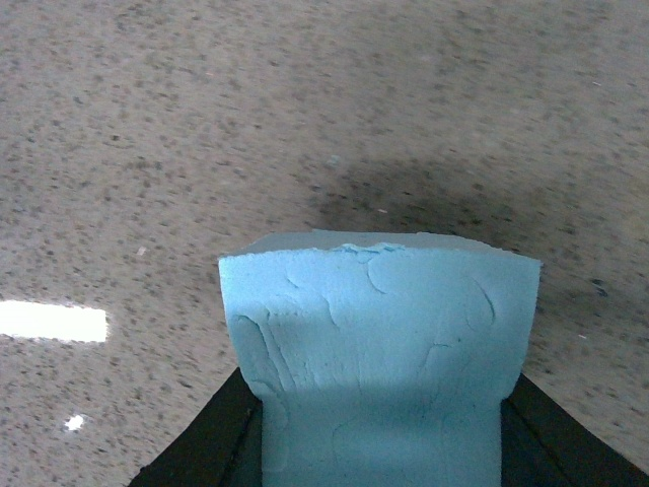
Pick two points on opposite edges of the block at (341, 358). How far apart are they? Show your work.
Real size ≈ 5.1 cm
Endpoints: (238, 358), (523, 358)
Size in pixels = 523 - 238 = 285 px
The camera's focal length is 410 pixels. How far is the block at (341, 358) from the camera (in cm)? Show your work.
Distance from the camera = focal length * real size / size in pixels = 410 * 5.1 / 285 = 7.3 cm
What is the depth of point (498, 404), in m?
0.07
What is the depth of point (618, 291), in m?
0.13
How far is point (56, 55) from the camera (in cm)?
17.0
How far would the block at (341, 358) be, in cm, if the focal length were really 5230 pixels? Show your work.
Distance from the camera = focal length * real size / size in pixels = 5230 * 5.1 / 285 = 93.6 cm
